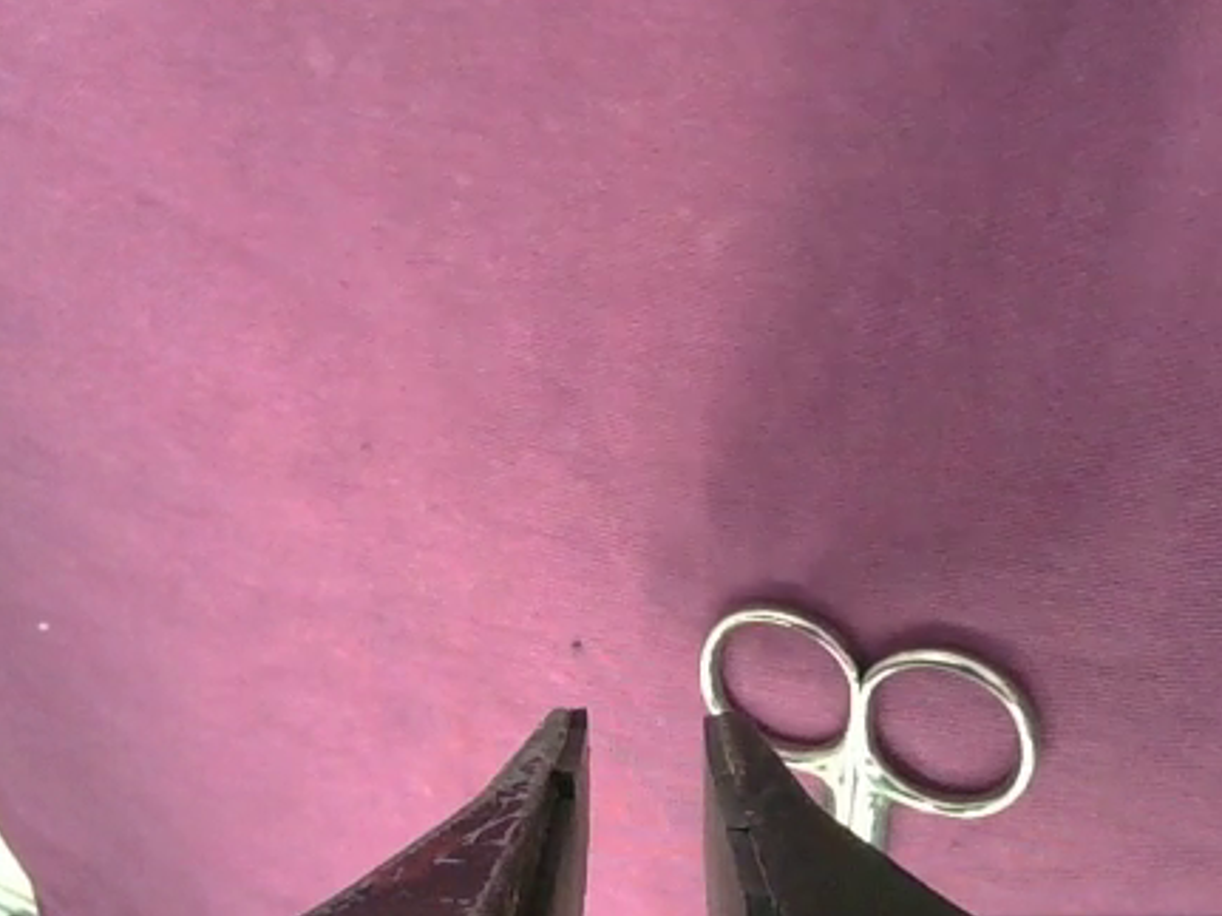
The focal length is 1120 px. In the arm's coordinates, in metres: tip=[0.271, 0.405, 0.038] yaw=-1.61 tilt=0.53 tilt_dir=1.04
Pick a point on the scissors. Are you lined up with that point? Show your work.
Scissors: pixel (851, 767)
Going straight down, the gripper lands at: (710, 652)
Gap right in the picture ≈ 0.024 m
Gap up in the picture ≈ -0.014 m
Picture right, in the arm's axes = (cos(yaw), sin(yaw)) = (cos(-1.61), sin(-1.61)) = (-0.039, -0.999)
Picture up, in the arm's axes = (-sin(yaw), cos(yaw)) = (0.999, -0.039)
Move = gap right × picture right + gap up × picture up = 0.024 × (-0.039, -0.999) + (-0.014) × (0.999, -0.039) = (-0.015, -0.023) m
New position = tip + move = (0.271, 0.405) + (-0.015, -0.023) = (0.256, 0.382) m
Distance to move = √((-0.015)² + (-0.023)²) = 0.027 m
Lined up (within 0.02 m)? 0.027 ≥ 0.02, so no
